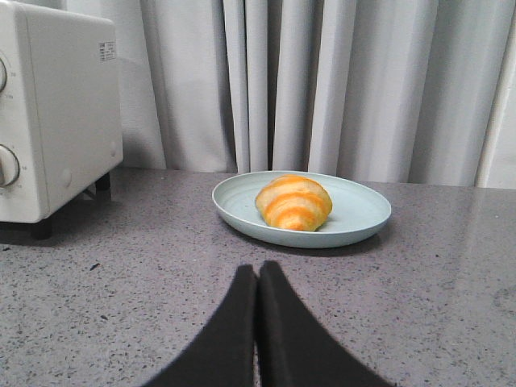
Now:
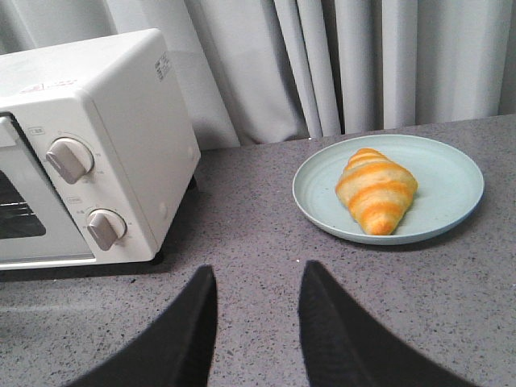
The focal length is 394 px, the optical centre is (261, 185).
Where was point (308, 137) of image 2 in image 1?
[236, 172]
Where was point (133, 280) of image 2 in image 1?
[6, 249]
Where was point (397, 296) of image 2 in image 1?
[300, 286]
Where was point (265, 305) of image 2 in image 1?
[158, 282]
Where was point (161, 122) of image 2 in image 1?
[91, 96]
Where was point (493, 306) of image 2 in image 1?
[393, 302]
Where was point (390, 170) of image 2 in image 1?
[309, 184]
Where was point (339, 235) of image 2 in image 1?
[251, 232]
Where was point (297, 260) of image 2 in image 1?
[204, 252]
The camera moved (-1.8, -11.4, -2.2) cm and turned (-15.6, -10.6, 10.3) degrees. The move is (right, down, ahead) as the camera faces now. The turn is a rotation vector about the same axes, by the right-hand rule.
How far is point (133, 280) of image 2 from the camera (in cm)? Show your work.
Same point in image 1: (6, 249)
Lens distortion: small
Corrected for the turn = (6, 249) rotated by (15.6, 10.6, -10.3) degrees = (107, 174)
Disparity in y = 174 - 280 = -106 px
Pixels from centre = 174 - 185 = -11 px
Depth = (focal length × move down - pixels from centre × move ahead) / disparity = (394 × (-11.4) - (-11) × (-2.2)) / (-106) = (-4491.6 - 24.2) / (-106) = -4515.8 / (-106) = 42.6 cm
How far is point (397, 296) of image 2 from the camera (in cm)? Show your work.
Same point in image 1: (300, 286)
Lens distortion: small
Corrected for the turn = (300, 286) rotated by (15.6, 10.6, -10.3) degrees = (382, 163)
Disparity in y = 163 - 296 = -133 px
Pixels from centre = 163 - 185 = -22 px
Depth = (focal length × move down - pixels from centre × move ahead) / disparity = (394 × (-11.4) - (-22) × (-2.2)) / (-133) = (-4491.6 - 48.4) / (-133) = -4540 / (-133) = 34.1 cm
